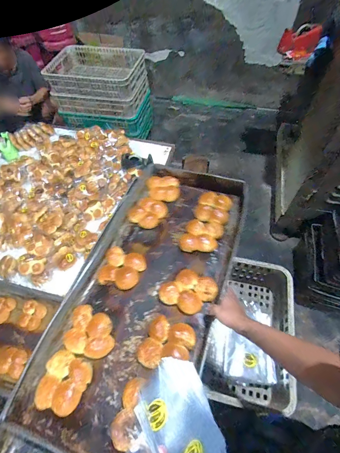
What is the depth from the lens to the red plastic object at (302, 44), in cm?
126.6
